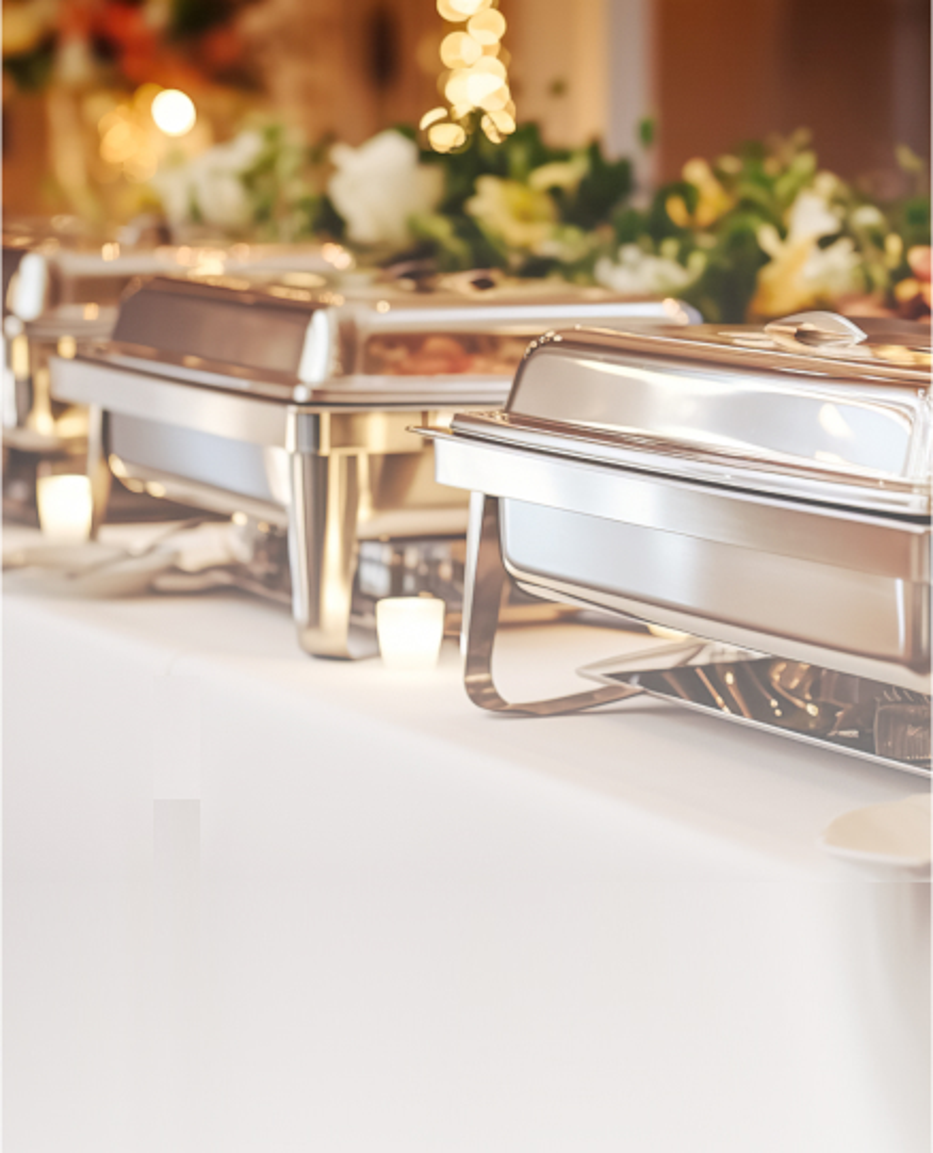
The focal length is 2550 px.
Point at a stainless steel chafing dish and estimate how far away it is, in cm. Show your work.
Location: (318, 418)
Endpoints: (105, 440), (684, 320)
Span in pixels = √((684 - 105)² + (440 - 320)²) = 591 px
Actual span ≈ 56.0 cm
Distance = focal length · actual span / span in pixels = 2550 · 56.0 / 591 = 241.6 cm
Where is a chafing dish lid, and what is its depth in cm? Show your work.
Location: (350, 333)
Endpoints: (90, 354), (686, 320)
Span in pixels = √((686 - 90)² + (354 - 320)²) = 597 px
Actual span ≈ 56.8 cm
Distance = focal length · actual span / span in pixels = 2550 · 56.8 / 597 = 242.6 cm
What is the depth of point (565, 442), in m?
2.09
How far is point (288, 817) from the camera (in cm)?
218.9
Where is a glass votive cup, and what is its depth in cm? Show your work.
Location: (410, 631)
Endpoints: (407, 597), (412, 670)
Span in pixels = √((412 - 407)² + (670 - 597)²) = 73 px
Actual span ≈ 6.6 cm
Distance = focal length · actual span / span in pixels = 2550 · 6.6 / 73 = 230.5 cm
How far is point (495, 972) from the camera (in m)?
1.98
